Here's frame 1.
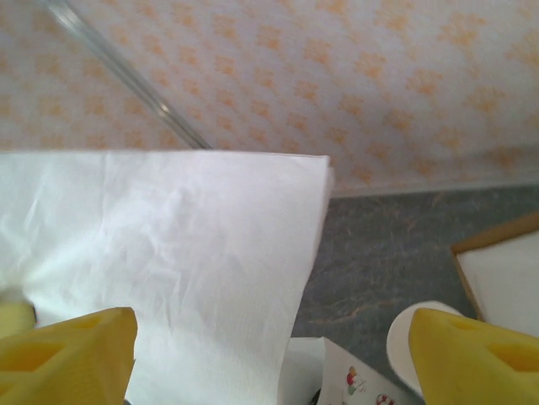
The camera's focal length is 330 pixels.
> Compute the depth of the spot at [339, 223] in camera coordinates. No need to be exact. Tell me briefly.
Roughly 779 mm from the viewpoint.
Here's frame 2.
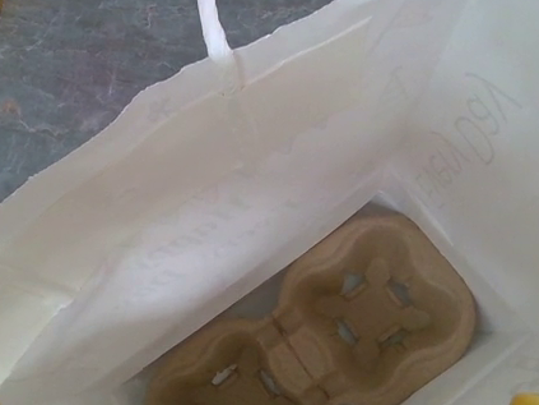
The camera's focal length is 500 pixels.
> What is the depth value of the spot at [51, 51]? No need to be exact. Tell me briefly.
Roughly 423 mm.
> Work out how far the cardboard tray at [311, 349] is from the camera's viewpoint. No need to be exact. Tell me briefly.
Estimated at 305 mm.
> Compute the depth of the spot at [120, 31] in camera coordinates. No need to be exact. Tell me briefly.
Approximately 422 mm.
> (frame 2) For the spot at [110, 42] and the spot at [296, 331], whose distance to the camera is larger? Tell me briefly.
The spot at [110, 42] is further away.
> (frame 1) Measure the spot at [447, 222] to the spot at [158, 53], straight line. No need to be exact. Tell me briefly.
They're about 711 mm apart.
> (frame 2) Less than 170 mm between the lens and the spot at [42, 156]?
no
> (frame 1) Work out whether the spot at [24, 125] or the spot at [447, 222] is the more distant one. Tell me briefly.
The spot at [24, 125] is more distant.
